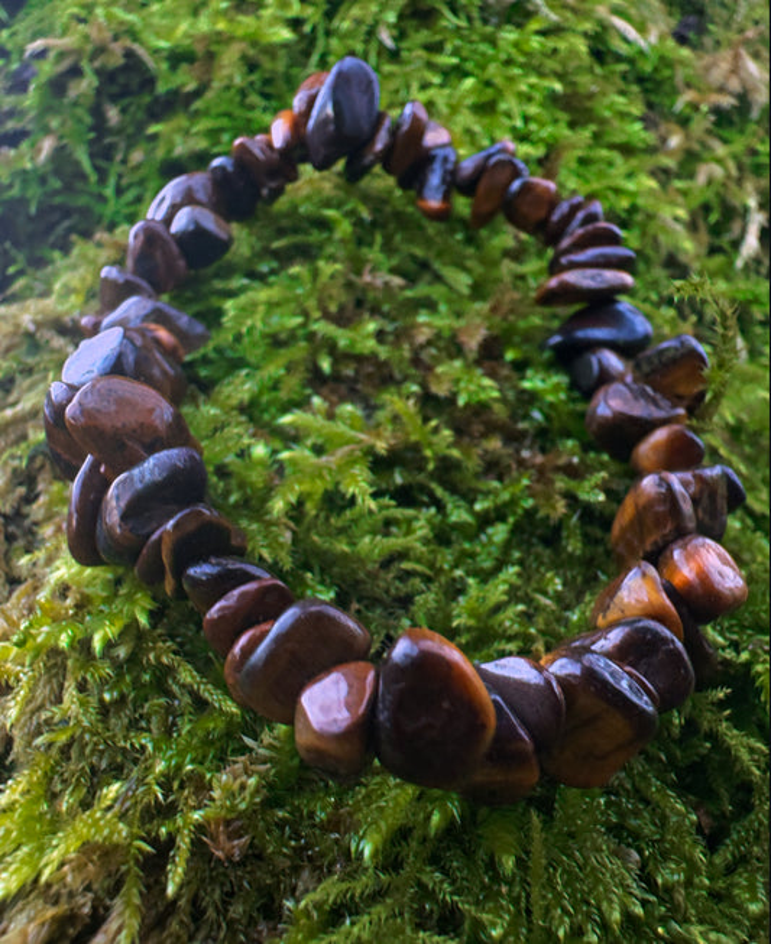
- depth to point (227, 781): 4 in
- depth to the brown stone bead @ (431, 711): 3 in
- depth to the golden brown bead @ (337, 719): 3 in
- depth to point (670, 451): 5 in
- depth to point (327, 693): 3 in
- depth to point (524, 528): 5 in
